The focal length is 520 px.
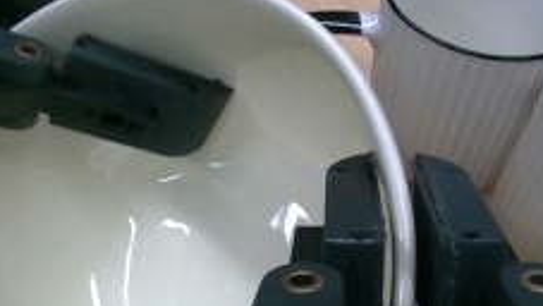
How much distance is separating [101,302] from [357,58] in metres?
0.22

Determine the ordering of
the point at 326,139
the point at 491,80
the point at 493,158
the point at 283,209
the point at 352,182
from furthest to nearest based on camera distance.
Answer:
the point at 493,158 > the point at 491,80 > the point at 283,209 > the point at 326,139 > the point at 352,182

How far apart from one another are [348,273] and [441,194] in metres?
0.02

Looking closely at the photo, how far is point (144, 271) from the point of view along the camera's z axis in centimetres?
16.7

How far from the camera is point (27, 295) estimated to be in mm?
139

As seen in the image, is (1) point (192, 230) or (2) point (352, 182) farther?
(1) point (192, 230)

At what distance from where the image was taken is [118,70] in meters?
0.11

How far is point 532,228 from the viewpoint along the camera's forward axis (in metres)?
0.18

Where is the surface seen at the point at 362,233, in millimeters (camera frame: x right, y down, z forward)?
(13, 11, 71)

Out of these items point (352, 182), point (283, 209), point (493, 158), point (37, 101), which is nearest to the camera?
point (352, 182)

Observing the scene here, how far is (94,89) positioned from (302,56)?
0.05 m

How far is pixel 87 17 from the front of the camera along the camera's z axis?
0.11 metres

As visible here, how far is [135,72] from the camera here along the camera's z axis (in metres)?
0.12

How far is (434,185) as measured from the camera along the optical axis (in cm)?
8.5

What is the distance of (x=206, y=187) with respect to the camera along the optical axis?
16.5 centimetres

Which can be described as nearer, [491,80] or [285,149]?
[285,149]

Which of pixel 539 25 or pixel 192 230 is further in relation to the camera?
pixel 539 25

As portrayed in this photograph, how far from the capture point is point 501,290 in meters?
0.06

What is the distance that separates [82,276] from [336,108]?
0.295 ft

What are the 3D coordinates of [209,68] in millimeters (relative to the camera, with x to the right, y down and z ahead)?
(-14, -20, 128)

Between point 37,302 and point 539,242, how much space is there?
0.17 m

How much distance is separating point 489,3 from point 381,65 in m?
0.07

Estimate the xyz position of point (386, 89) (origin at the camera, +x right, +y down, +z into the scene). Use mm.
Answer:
(52, -28, 227)
